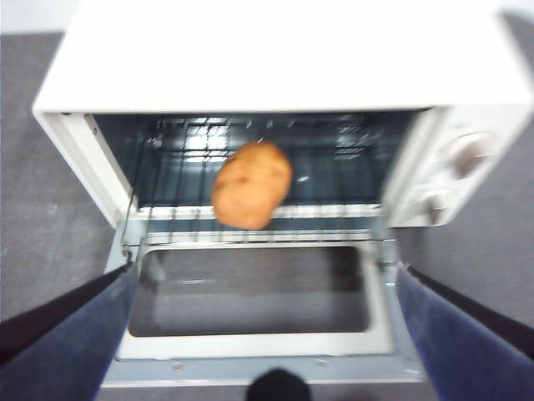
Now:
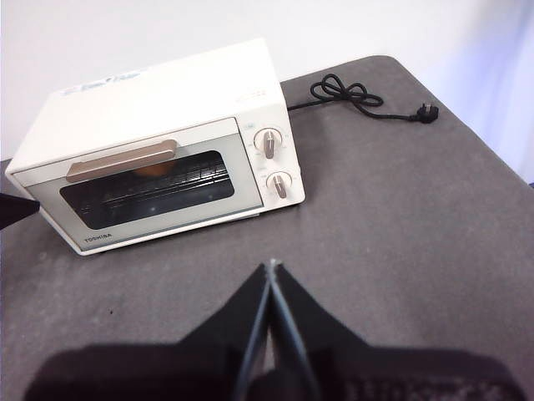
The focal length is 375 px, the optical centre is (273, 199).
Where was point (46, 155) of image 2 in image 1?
[110, 95]
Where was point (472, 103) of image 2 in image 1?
out of view
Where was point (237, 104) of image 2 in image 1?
[453, 85]
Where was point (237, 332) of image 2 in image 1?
on the gripper
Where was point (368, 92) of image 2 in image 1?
hidden
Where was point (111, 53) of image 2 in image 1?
out of view
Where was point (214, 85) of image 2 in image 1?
[394, 31]
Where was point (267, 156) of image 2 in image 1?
[453, 172]
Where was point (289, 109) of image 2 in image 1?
hidden
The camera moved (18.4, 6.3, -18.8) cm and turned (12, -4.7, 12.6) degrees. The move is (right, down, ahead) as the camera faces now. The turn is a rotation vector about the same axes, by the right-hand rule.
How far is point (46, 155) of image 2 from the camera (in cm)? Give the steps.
Same point in image 1: (110, 95)
Lens distortion: small
Corrected for the turn = (110, 95) rotated by (-12, 4.7, -12.6) degrees = (140, 210)
Disparity in x = 140 − 46 = 94 px
Pixels from centre = 140 − 273 = -133 px
Depth = (focal length × move right − pixels from centre × move ahead) ÷ disparity = (375 × 18.4 − (-133) × (-18.8)) ÷ 94 = (6900 − 2500.4) ÷ 94 = 4399.6 ÷ 94 = 46.8 cm
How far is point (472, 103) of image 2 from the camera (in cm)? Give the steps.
Same point in image 1: out of view, so can't triangulate
Depth by eye ≈ 108.9 cm
